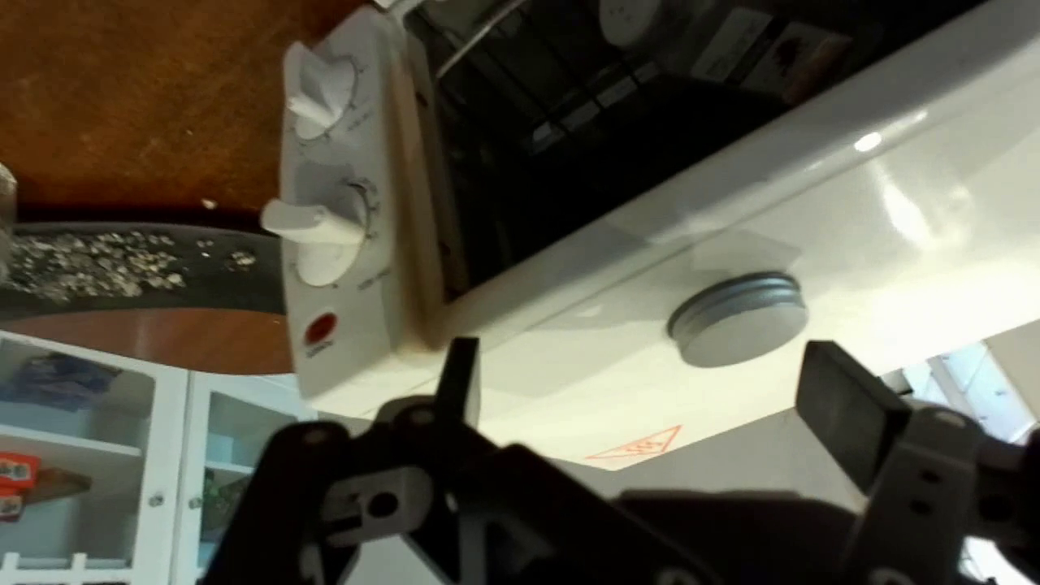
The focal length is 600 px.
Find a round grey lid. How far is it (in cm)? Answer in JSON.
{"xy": [743, 334], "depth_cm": 18.4}
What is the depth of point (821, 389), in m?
0.15
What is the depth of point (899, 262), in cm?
18.6
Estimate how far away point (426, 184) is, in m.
0.21
